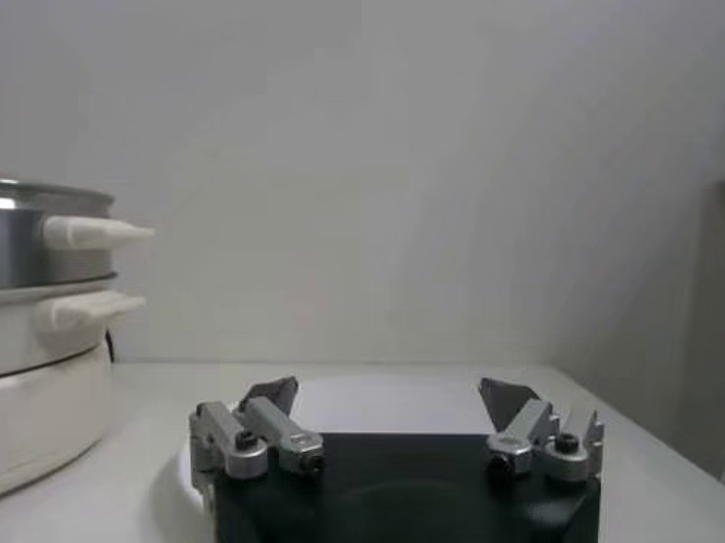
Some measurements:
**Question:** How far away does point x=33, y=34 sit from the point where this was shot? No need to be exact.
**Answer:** Approximately 67 centimetres.

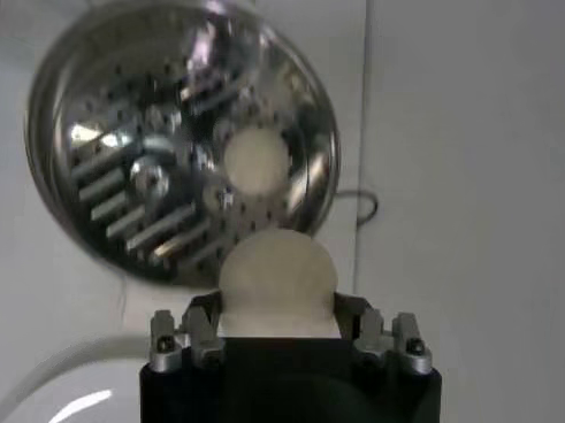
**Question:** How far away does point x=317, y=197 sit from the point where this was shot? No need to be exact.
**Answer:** Approximately 39 centimetres.

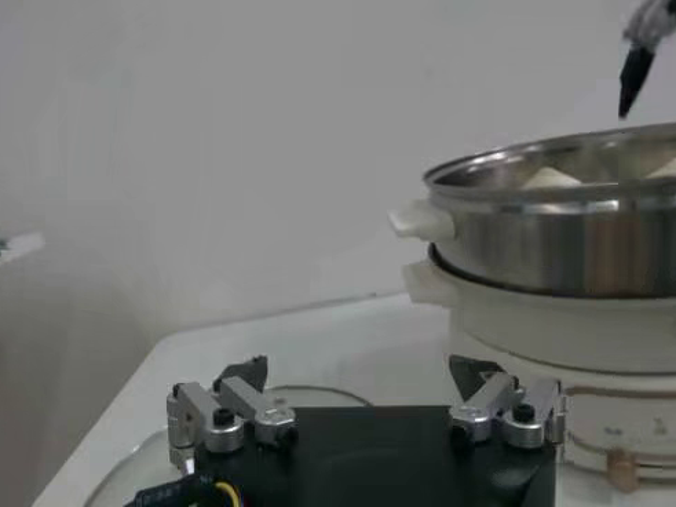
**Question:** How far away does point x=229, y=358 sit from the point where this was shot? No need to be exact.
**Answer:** Approximately 62 centimetres.

